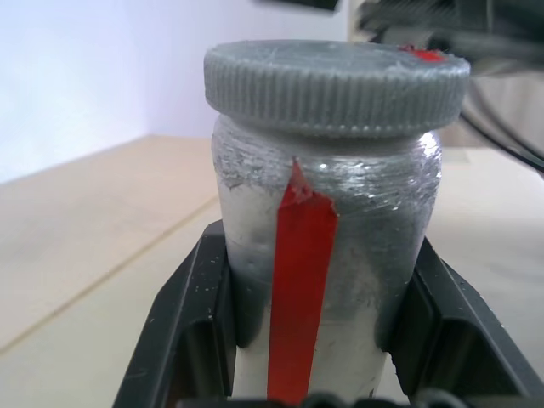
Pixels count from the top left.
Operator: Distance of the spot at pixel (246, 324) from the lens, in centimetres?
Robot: 7.1 centimetres.
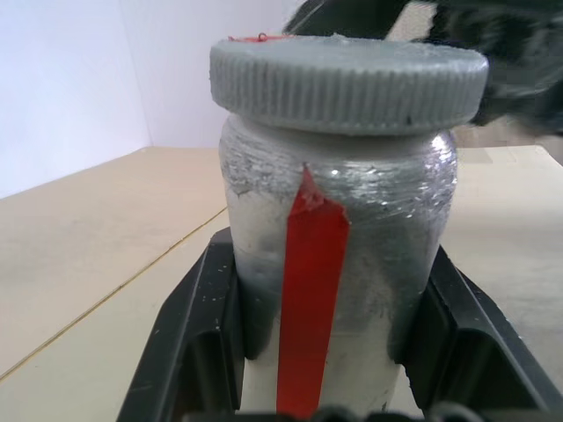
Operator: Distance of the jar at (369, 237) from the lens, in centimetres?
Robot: 5.5 centimetres.
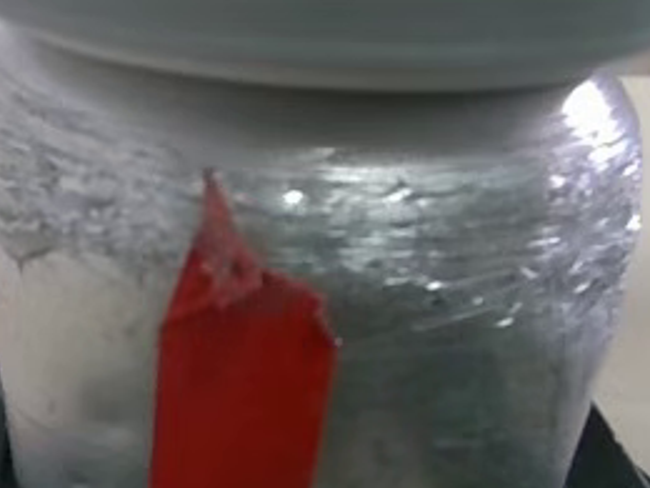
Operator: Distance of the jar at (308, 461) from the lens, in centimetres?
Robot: 5.7 centimetres.
